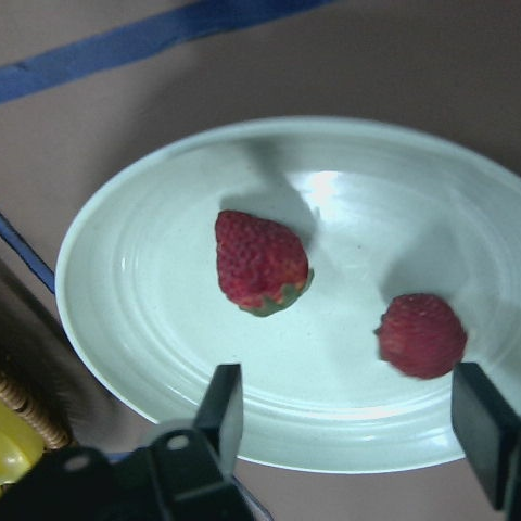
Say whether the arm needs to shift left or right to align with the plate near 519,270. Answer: right
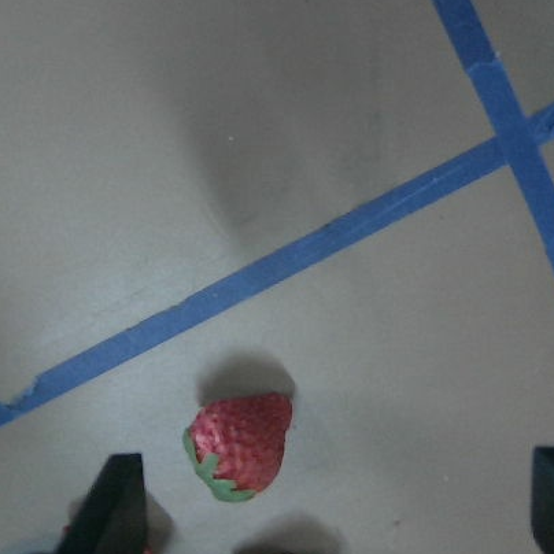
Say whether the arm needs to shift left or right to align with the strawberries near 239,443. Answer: left
